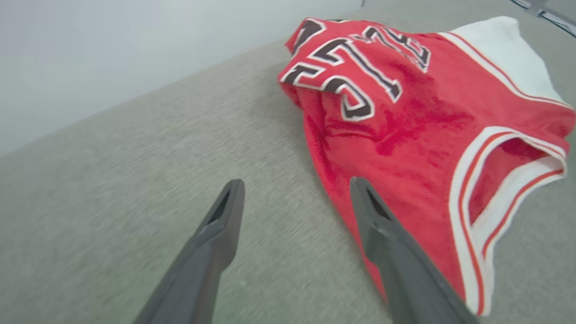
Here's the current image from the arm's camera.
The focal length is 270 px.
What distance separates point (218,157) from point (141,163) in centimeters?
6.2
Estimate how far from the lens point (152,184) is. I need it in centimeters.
20.6
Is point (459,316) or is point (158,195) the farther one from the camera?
point (158,195)
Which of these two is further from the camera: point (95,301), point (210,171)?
point (210,171)
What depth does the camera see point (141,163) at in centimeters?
21.8
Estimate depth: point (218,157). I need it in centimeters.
21.8
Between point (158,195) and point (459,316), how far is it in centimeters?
19.6
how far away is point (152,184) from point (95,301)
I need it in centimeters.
7.9
